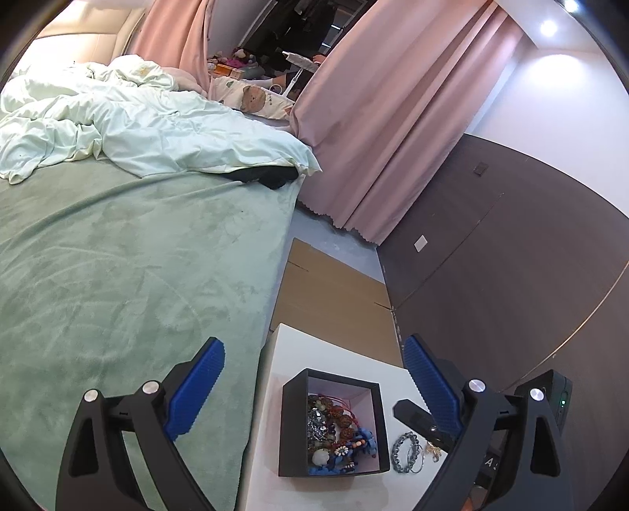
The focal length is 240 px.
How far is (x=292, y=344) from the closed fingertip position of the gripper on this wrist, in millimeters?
210

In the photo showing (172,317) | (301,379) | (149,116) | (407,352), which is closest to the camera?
(407,352)

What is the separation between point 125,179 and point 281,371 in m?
0.467

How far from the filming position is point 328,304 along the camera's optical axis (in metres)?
1.150

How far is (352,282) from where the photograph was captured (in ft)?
4.575

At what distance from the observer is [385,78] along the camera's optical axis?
44.13 inches

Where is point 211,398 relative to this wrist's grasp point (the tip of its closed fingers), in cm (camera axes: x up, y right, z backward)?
(-10.4, -11.1, -8.6)

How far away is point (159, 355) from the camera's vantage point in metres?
0.213

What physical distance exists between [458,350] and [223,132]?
121.7 cm

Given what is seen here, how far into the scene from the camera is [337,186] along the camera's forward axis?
1.558 m

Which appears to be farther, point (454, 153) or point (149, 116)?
point (454, 153)

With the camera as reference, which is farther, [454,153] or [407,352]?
[454,153]

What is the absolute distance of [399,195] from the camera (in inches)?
60.61

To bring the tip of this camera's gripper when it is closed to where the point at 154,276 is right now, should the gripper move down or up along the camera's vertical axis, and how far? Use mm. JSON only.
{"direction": "up", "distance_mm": 25}

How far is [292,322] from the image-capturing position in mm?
954

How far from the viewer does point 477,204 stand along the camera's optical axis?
1035mm

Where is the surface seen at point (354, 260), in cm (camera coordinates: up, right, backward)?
(5.9, 26.2, -158.9)

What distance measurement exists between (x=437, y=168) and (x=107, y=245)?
1797mm

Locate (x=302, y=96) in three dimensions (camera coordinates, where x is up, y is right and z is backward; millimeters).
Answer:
(991, -66, -1123)

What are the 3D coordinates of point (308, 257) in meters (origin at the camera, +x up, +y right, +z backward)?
(0.067, -0.034, -1.347)

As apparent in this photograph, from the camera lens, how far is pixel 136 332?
0.691ft

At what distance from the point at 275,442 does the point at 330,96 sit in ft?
5.080

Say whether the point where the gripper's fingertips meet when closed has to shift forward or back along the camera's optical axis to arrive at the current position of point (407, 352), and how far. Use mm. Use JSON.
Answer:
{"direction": "back", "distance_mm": 27}

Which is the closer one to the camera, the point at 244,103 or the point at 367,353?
the point at 367,353

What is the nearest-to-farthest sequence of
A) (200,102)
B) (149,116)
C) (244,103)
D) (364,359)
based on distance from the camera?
1. (364,359)
2. (149,116)
3. (200,102)
4. (244,103)

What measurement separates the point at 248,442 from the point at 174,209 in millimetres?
398

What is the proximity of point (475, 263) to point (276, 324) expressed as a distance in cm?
92.0
